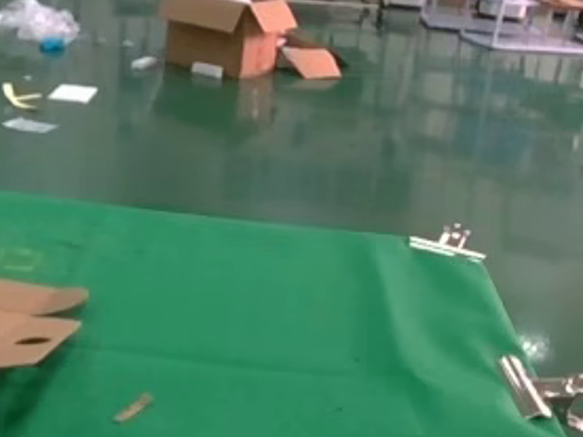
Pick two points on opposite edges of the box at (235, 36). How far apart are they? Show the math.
Physical size ≈ 60.3 cm
Edge pixels: (167, 29), (278, 41)
Size in pixels = √((278 − 167)² + (41 − 29)²) = 112 px
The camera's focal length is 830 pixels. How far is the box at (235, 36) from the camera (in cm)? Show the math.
Distance = focal length × physical size / size in pixels = 830 × 60.3 / 112 = 446.9 cm
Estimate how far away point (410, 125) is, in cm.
389.2
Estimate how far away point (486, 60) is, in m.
5.123
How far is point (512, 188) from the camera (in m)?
3.236
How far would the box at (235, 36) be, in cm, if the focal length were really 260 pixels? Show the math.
Distance = focal length × physical size / size in pixels = 260 × 60.3 / 112 = 140.0 cm
